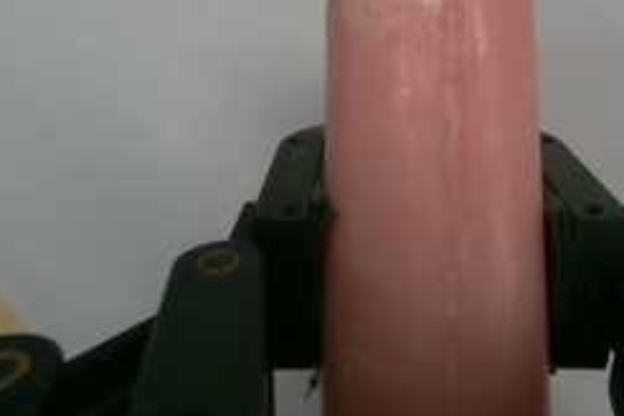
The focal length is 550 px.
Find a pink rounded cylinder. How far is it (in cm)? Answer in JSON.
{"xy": [435, 262], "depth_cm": 7.2}
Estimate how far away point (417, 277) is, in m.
0.072
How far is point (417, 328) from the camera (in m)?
0.071
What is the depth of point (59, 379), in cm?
5.6
